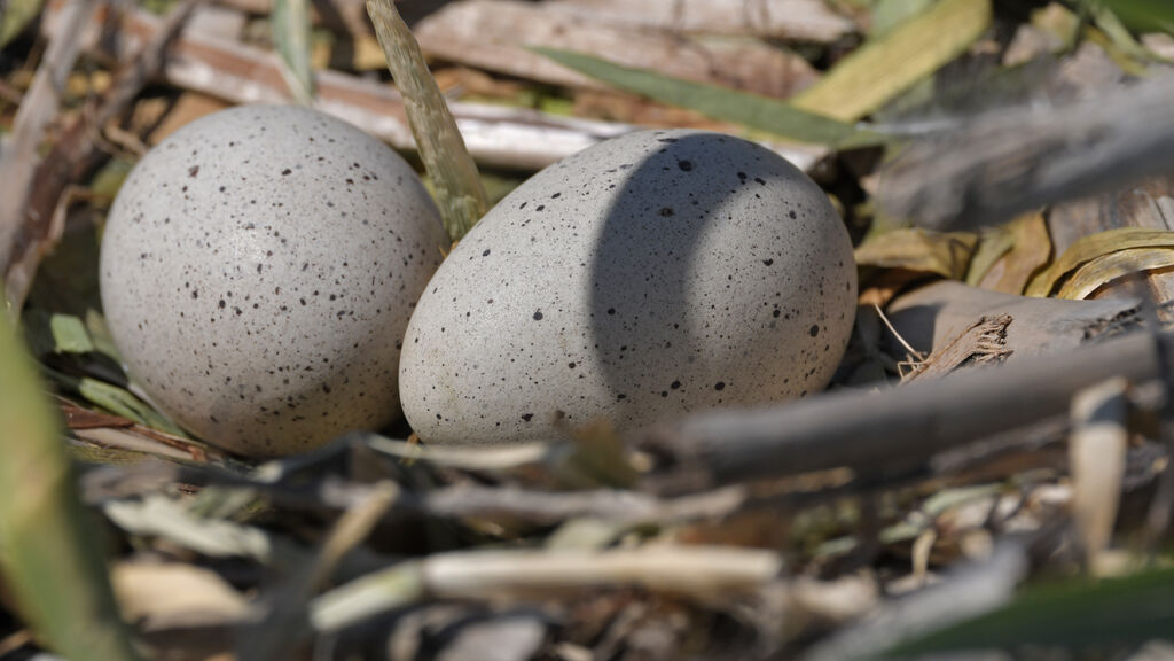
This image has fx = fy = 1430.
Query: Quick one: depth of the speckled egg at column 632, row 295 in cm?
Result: 16.0
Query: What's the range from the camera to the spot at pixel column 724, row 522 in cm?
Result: 12.7
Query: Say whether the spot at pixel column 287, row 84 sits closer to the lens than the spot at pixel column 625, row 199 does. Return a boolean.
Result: false
